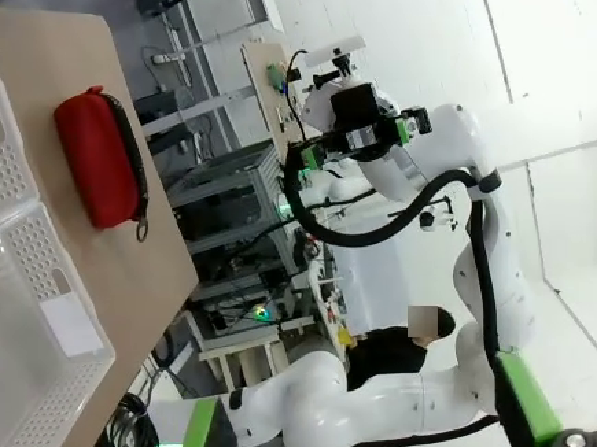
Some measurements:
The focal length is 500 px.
Q1. camera to the pouch at (99, 156) distance pls
(in cm)
A1. Approx. 70 centimeters.

Q2. What distance separates pixel (21, 169) from the camera (cm)?
A2. Approx. 50 centimeters.

Q3. I'm trying to tell which is farther from the camera, pixel (203, 28) or pixel (17, 81).
A3. Pixel (203, 28).

Q4. how far past pixel (52, 98) is pixel (327, 270), depth-wise
(in cm)
A4. Approx. 220 centimeters.

Q5. Determine whether pixel (260, 254) is positioned at a distance of less than 410 centimeters from the camera. (yes/no)
A5. Yes.

Q6. So how far away from us is pixel (327, 417) in this picture (cm)?
A6. Approx. 79 centimeters.

